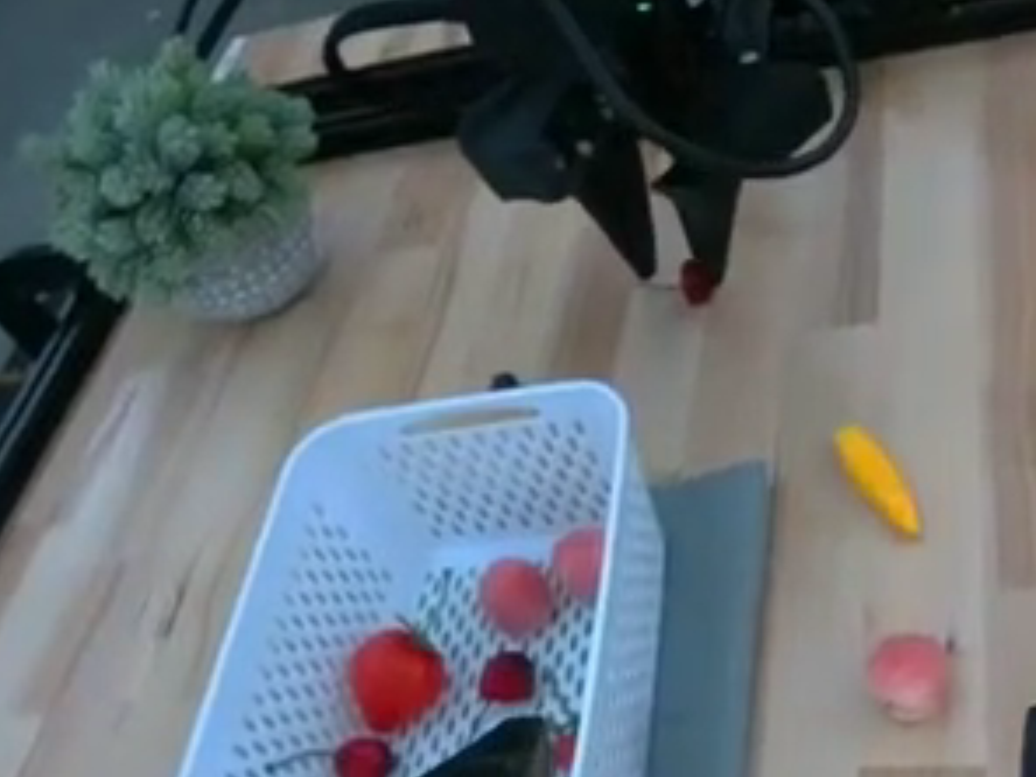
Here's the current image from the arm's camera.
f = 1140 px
Does the strawberry located at (397,670) measure less than 0.89 inches in width? Answer in JSON.
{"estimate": false}
In camera terms, the target is the tiny red fruit located at (365,757): what left/right, up/down and forward/back move should the strawberry located at (397,670) make to get there? Use inches. Count right and up and forward as positive. Answer in JSON.
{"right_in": -0.4, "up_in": -1.3, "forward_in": -0.3}
